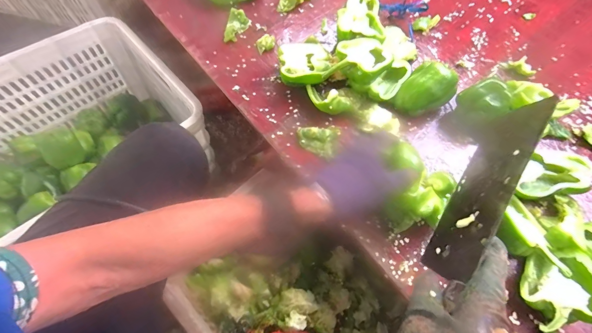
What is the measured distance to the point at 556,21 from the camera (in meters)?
0.588

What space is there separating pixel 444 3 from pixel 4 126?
977mm

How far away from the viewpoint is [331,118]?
0.458 m

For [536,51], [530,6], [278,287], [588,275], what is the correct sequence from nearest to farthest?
[588,275] < [278,287] < [536,51] < [530,6]

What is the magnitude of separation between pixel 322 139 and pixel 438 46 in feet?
1.042

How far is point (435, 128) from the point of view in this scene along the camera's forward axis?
0.463m

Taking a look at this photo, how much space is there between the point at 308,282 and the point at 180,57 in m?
0.907

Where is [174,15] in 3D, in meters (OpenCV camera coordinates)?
(-0.234, -0.292, 0.559)

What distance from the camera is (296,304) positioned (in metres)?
0.421

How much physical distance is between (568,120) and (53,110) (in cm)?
103.8

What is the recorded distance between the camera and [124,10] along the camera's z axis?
3.151 feet

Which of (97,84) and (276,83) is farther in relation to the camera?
(97,84)

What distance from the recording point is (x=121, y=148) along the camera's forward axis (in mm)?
321

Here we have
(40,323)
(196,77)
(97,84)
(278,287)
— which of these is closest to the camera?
(40,323)

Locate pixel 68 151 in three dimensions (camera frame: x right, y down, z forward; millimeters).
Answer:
(-472, -31, 599)

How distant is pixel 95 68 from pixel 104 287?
642 millimetres

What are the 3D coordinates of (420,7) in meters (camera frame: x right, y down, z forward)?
(0.248, -0.317, 0.576)

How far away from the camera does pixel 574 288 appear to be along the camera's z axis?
318 millimetres

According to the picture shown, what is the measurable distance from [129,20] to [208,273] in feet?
3.045

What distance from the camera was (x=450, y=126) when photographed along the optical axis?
18.41 inches

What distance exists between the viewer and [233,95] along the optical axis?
1.560 ft

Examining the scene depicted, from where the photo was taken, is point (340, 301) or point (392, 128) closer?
point (392, 128)

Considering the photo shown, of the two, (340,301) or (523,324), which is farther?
(340,301)
